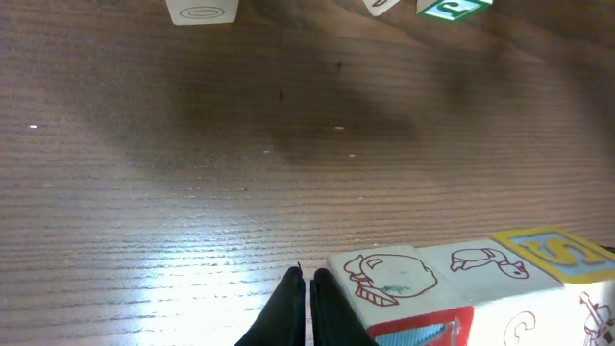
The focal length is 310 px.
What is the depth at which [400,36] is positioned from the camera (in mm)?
185

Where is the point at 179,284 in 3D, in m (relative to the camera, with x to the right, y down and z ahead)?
(-0.068, 0.058, 0.162)

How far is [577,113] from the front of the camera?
23.8 centimetres

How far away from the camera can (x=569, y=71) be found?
0.758ft

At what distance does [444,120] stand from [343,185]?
8.0cm

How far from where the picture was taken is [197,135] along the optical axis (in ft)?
0.516

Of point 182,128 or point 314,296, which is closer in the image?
point 314,296

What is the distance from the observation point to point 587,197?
0.822ft

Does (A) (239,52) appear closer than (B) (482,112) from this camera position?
Yes

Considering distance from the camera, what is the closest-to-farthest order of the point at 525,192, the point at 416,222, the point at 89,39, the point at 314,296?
the point at 314,296 < the point at 89,39 < the point at 416,222 < the point at 525,192

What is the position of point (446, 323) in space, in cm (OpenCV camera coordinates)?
(3.4, 3.7, 7.7)

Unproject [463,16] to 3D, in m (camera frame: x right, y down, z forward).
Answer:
(0.093, -0.094, 0.185)

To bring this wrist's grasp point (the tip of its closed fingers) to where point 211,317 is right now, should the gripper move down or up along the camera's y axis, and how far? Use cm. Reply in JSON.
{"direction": "down", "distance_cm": 4.5}

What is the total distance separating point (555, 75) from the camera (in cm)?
22.7

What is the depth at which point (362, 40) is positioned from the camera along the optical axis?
17.9cm

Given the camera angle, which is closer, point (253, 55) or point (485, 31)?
point (253, 55)

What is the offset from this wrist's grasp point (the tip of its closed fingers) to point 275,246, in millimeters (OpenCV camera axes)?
(-18, 7, 80)

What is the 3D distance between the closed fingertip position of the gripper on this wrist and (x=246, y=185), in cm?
8.4

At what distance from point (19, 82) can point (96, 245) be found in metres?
0.079

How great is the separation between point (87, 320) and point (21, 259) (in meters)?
0.041

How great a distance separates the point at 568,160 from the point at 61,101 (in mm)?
330

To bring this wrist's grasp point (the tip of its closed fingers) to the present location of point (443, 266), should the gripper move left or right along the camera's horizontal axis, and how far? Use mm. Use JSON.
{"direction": "right", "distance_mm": 41}

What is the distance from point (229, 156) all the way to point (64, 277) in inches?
3.76

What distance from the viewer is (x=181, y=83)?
0.153 metres

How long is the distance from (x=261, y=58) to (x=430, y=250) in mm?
123

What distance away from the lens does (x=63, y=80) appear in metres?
0.138

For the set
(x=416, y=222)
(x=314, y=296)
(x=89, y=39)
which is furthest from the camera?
(x=416, y=222)
